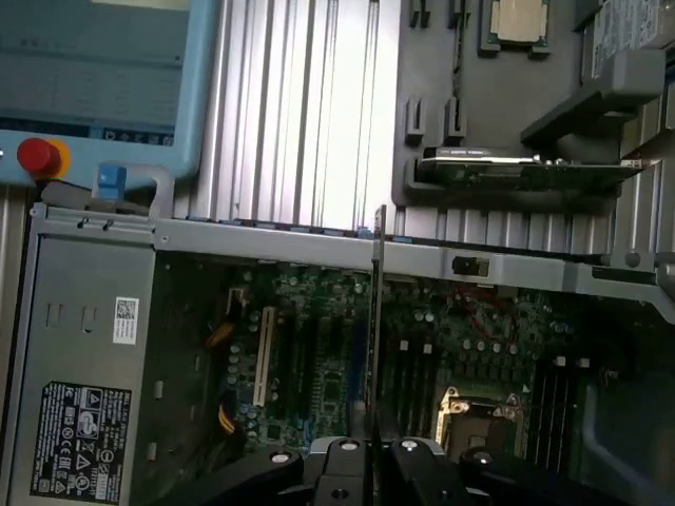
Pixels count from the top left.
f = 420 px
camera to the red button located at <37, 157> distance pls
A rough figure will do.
Somewhere near 34 cm.
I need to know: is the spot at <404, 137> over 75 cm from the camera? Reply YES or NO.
NO
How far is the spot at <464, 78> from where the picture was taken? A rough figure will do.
Approximately 39 cm.
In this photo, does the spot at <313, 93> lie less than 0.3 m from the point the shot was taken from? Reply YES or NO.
NO
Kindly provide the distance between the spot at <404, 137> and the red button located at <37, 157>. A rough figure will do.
Close to 32 cm.
